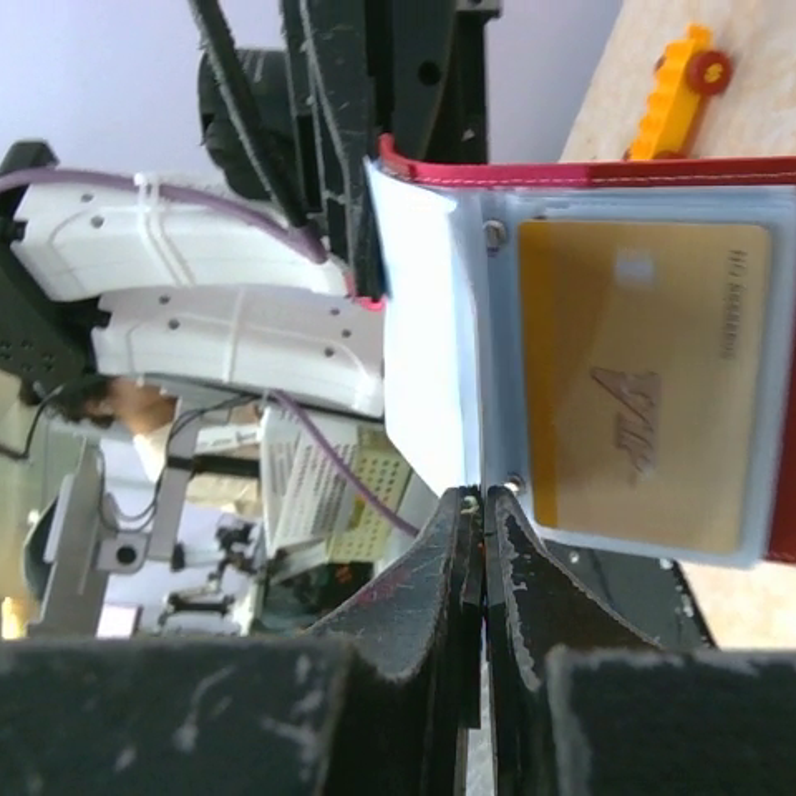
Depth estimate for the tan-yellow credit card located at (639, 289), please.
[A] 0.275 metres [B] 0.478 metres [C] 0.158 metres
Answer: C
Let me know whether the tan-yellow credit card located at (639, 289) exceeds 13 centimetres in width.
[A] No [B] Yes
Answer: A
